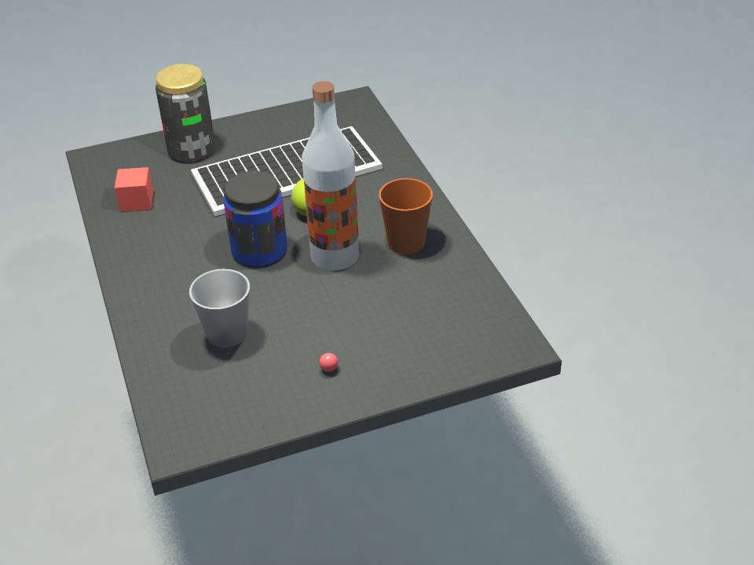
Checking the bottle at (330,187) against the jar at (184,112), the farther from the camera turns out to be the jar.
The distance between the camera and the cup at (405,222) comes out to 1.60 m.
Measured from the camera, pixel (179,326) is 1.54 m away.
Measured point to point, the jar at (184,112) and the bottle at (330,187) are 0.39 m apart.
